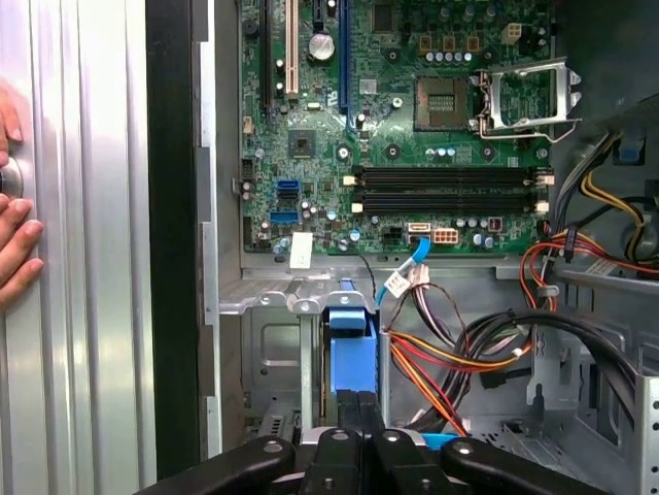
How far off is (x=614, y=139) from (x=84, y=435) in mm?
495

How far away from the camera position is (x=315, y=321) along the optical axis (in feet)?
0.62

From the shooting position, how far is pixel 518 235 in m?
0.32

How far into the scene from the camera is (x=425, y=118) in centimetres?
31.7

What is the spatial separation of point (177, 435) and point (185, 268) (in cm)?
7.1

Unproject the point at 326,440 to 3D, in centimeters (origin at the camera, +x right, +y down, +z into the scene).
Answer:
(-0.1, 5.0, 10.9)

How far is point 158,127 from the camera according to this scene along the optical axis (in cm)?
16.6

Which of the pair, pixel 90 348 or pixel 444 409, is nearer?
pixel 444 409

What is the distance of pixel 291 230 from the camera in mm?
320

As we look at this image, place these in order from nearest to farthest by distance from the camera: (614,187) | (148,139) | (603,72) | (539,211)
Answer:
(148,139)
(603,72)
(539,211)
(614,187)

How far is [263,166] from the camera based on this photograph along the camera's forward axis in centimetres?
32.0

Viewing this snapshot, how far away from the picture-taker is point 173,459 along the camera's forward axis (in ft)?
0.57

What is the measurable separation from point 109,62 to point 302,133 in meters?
0.17

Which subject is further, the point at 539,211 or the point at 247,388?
the point at 247,388

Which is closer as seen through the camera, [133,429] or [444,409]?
[444,409]

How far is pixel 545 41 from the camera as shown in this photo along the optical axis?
308mm

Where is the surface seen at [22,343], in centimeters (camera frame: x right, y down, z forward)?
(-26.5, 7.8, 34.7)

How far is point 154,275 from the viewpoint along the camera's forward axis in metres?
0.17

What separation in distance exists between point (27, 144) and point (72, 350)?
177 mm

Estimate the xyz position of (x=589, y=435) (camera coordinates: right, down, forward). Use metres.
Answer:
(0.176, 0.124, 0.273)

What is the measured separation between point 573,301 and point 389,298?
5.25 inches

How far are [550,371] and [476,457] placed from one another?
0.22 m

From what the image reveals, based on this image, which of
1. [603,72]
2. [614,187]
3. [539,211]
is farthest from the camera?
[614,187]
